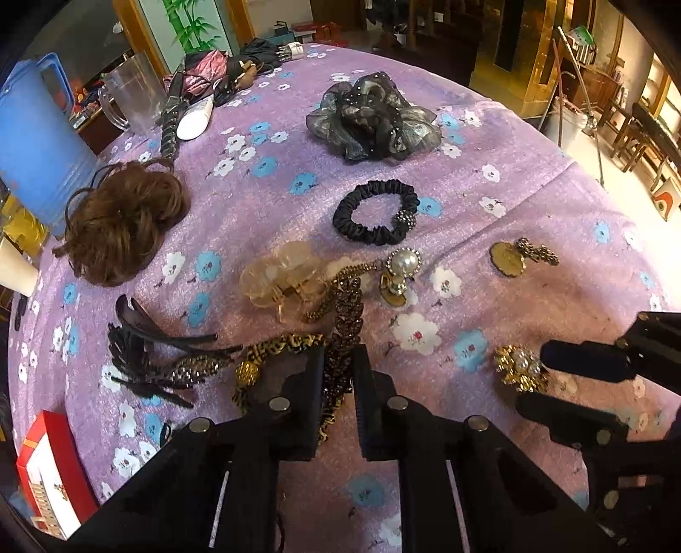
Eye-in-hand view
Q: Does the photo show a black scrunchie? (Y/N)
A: Y
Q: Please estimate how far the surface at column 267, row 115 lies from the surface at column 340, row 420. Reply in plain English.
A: I get 30.1 centimetres.
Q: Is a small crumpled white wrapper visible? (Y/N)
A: N
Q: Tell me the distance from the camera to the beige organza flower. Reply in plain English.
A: Its depth is about 13.7 centimetres.
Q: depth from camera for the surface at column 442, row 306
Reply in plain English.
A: 13.4 centimetres.
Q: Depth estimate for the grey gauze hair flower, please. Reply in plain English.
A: It's about 15.3 centimetres away.
